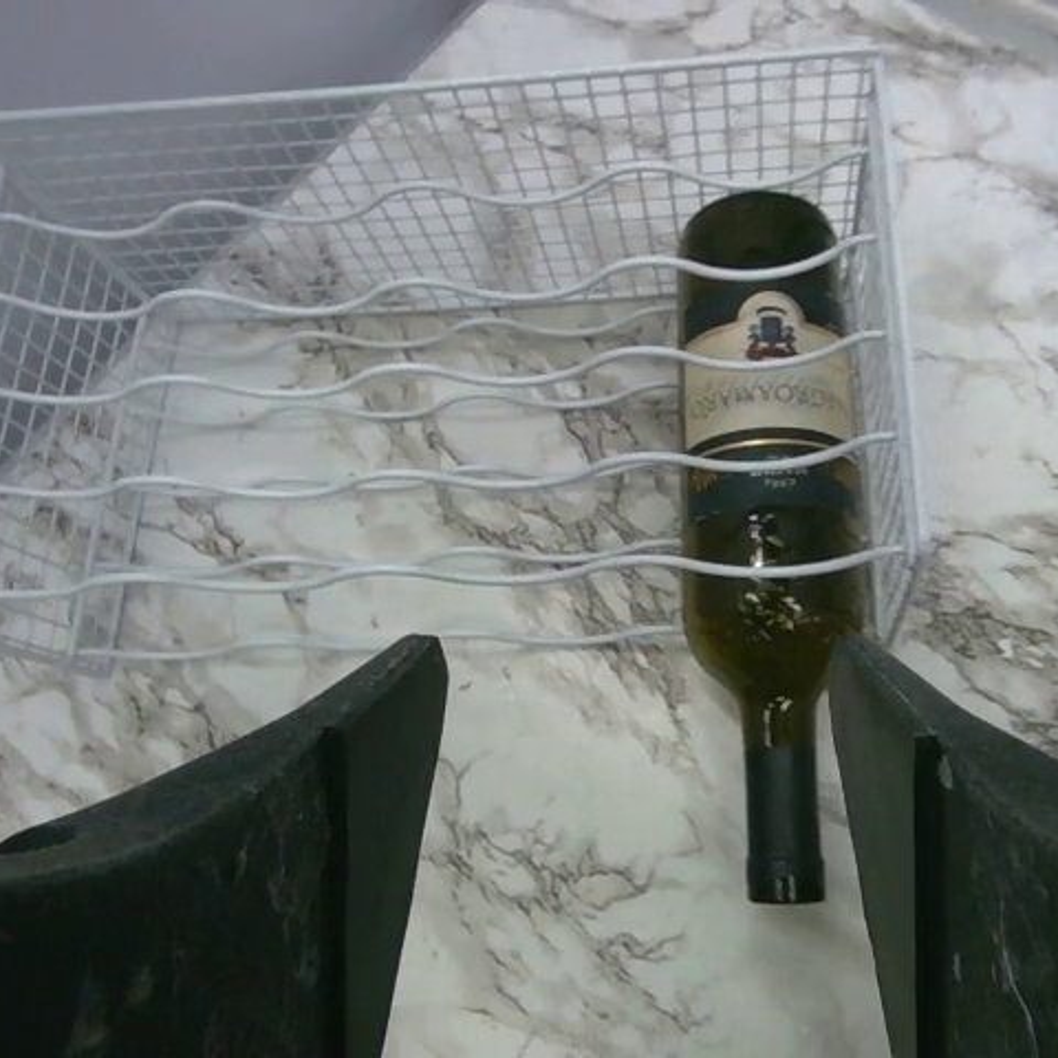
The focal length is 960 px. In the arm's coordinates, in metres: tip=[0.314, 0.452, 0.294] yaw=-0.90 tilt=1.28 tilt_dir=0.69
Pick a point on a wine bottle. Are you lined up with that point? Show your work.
Wine bottle: at (763, 441)
Going straight down, the gripper lands at: (723, 838)
Offset right in the picture: about 0.024 m
Offset up in the picture: about 0.139 m
Picture right, in the arm's axes = (cos(yaw), sin(yaw)) = (cos(-0.90), sin(-0.90)) = (0.622, -0.783)
Picture up, in the arm's axes = (-sin(yaw), cos(yaw)) = (0.783, 0.622)
Move = offset right * picture right + offset up * picture up = 0.024 * (0.622, -0.783) + 0.139 * (0.783, 0.622) = (0.124, 0.068) m
Goal = tip + move = (0.314, 0.452) + (0.124, 0.068) = (0.438, 0.520) m
Distance to move = sqrt(0.124^2 + 0.068^2) = 0.141 m
Lined up (within 0.02 m)? 0.141 >= 0.02, so no
